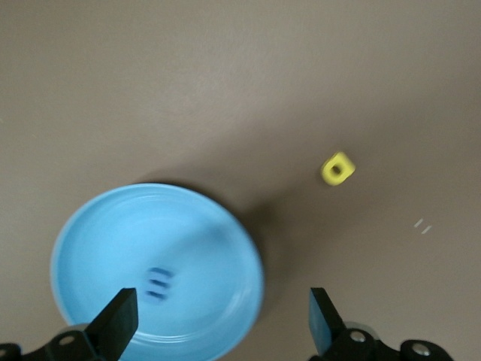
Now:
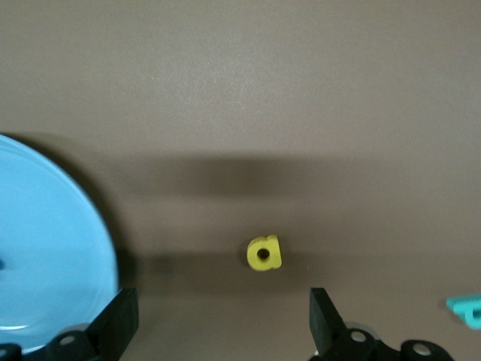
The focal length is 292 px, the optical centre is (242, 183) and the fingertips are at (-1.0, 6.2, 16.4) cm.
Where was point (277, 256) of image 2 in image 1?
[349, 165]
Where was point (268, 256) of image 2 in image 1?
[341, 169]
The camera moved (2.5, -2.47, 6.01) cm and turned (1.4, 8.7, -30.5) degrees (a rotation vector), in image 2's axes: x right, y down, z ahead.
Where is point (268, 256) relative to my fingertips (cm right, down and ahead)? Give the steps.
In image 1: (341, 169)
Lens distortion: small
Without the rotation = (341, 169) rotated by (-1.4, -8.7, 30.5) degrees = (288, 215)
Shift in y = 215 - 256 = -41 px
Pixels from centre = 215 - 183 = 32 px
Depth = (focal length * move down - pixels from centre * move ahead) / shift = (292 * (-2.47) - 32 * 6.01) / (-41) = (-721.24 - 192.32) / (-41) = -913.56 / (-41) = 22.3 cm
Right of the camera = (x - centre x) * depth / focal length = (268 - 242) * 22.3 / 292 = 2.0 cm
Down from the camera = (y - centre y) * depth / focal length = (256 - 183) * 22.3 / 292 = 5.6 cm
From the fingertips = (right, down, depth) - fingertips = (2.0, 5.6, 22.3) - (-1.0, 6.2, 16.4) = (3.0, -0.6, 5.9) cm
Would the fingertips close on that exact spot? no
